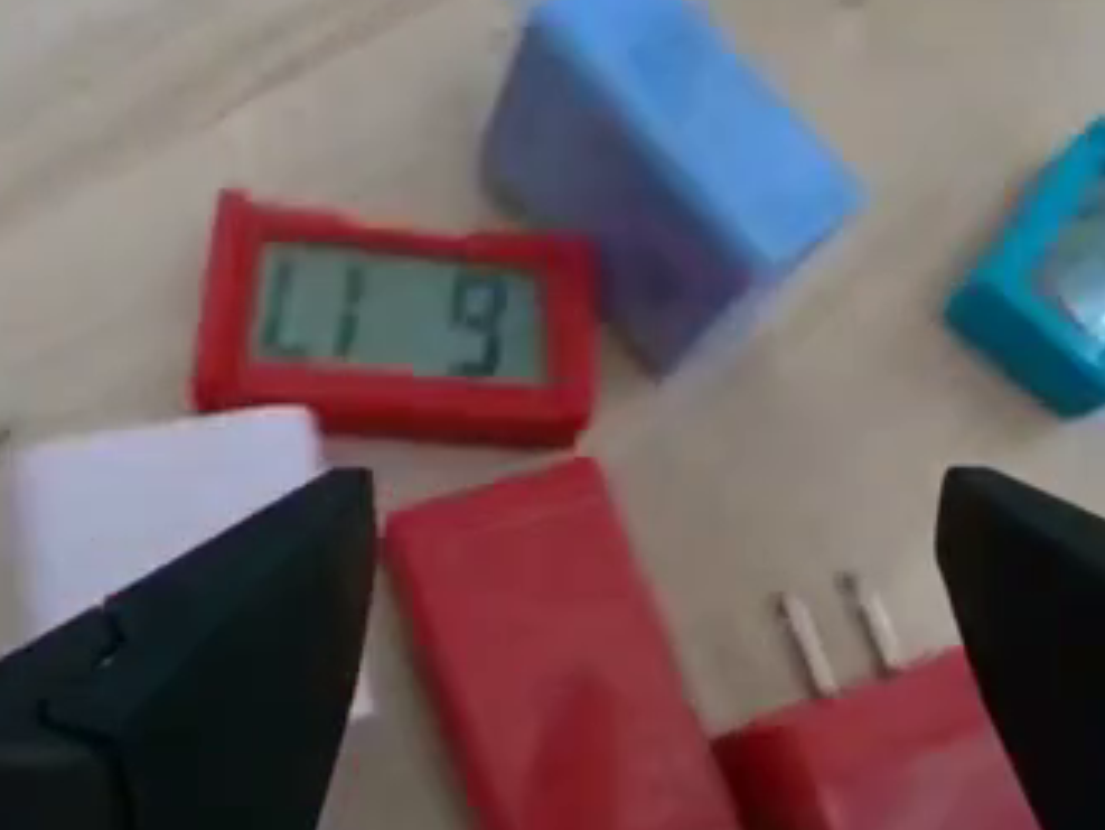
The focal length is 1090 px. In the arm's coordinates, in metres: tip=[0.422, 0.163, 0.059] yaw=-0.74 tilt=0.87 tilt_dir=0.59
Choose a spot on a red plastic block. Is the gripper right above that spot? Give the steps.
Red plastic block: at (559, 656)
Where the gripper would land: (546, 630)
Gap right in the image ≈ 0.002 m
Gap up in the image ≈ -0.004 m
Image right, in the arm's axes = (cos(yaw), sin(yaw)) = (cos(-0.74), sin(-0.74)) = (0.738, -0.674)
Image up, in the arm's axes = (-sin(yaw), cos(yaw)) = (0.674, 0.738)
Move = gap right × image right + gap up × image up = 0.002 × (0.738, -0.674) + (-0.004) × (0.674, 0.738) = (-0.001, -0.004) m
New position = tip + move = (0.422, 0.163) + (-0.001, -0.004) = (0.421, 0.159) m
Distance to move = √((-0.001)² + (-0.004)²) = 0.004 m
Lined up (within 0.02 m)? 0.004 < 0.02, so yes
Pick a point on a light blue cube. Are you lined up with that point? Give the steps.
Light blue cube: at (666, 156)
Where the gripper would land: (546, 630)
Gap right in the image ≈ 0.011 m
Gap up in the image ≈ 0.064 m
Image right, in the arm's axes = (cos(yaw), sin(yaw)) = (cos(-0.74), sin(-0.74)) = (0.738, -0.674)
Image up, in the arm's axes = (-sin(yaw), cos(yaw)) = (0.674, 0.738)
Move = gap right × image right + gap up × image up = 0.011 × (0.738, -0.674) + 0.064 × (0.674, 0.738) = (0.051, 0.040) m
New position = tip + move = (0.422, 0.163) + (0.051, 0.040) = (0.473, 0.203) m
Distance to move = √(0.051² + 0.040²) = 0.065 m
Lined up (within 0.02 m)? 0.065 ≥ 0.02, so no
